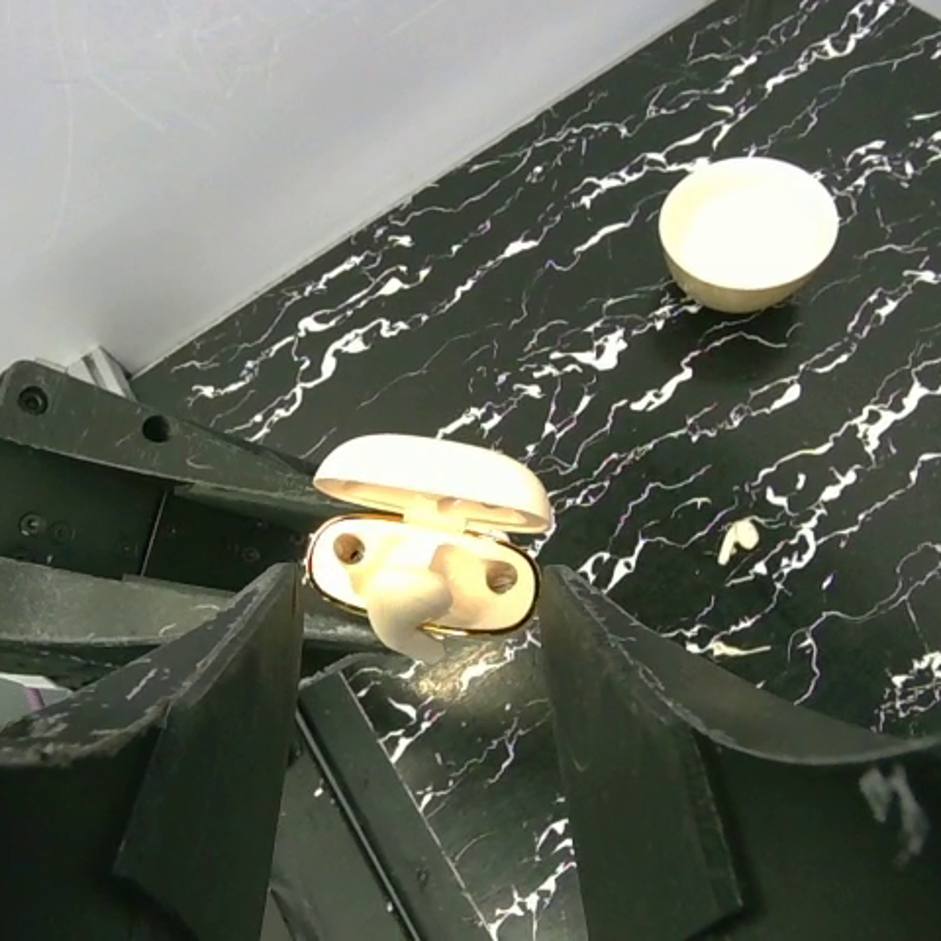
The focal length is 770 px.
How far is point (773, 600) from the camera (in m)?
0.480
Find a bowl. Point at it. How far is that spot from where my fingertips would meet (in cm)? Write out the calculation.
Where the fingertips would meet: pixel (414, 579), depth ≈ 14.9 cm
Bowl: pixel (749, 224), depth ≈ 55.8 cm
Ahead = object depth - fingertip depth = 55.8 - 14.9 = 40.9 cm
Right of the fingertips ≈ 24.1 cm
Down from the fingertips ≈ -20.6 cm
Distance = sqrt(ahead^2 + right^2 + down^2) = sqrt(40.9^2 + 24.1^2 + (-20.6)^2) = 51.7 cm
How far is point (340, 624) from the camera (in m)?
0.182
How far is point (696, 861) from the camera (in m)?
0.061
